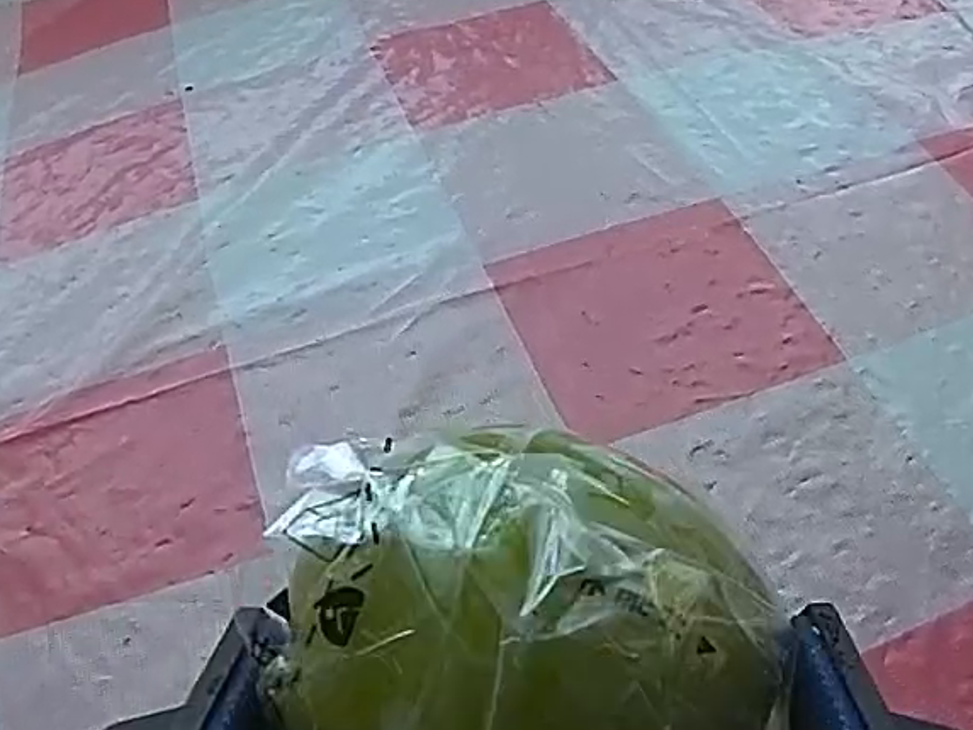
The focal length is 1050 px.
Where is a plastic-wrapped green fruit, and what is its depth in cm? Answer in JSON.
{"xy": [528, 681], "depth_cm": 9.2}
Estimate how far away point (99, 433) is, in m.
0.200
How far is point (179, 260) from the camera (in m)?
0.235
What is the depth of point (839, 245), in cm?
22.3
